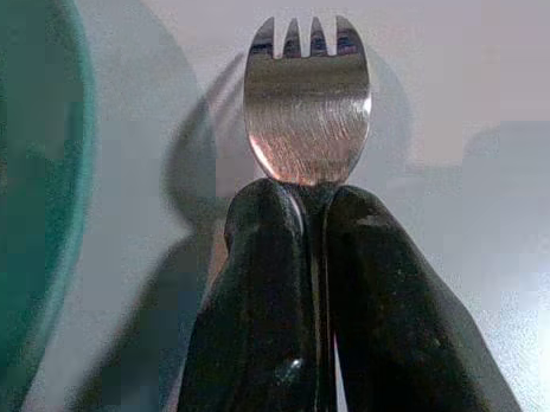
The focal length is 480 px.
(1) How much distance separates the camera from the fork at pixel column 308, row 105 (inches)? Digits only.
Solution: 4.1
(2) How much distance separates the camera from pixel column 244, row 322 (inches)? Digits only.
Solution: 2.5
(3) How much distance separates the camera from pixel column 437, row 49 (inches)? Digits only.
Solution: 5.1
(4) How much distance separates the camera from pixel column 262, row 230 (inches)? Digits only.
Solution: 3.1
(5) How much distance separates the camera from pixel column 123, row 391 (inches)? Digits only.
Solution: 3.9
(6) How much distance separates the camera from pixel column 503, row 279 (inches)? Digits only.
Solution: 4.2
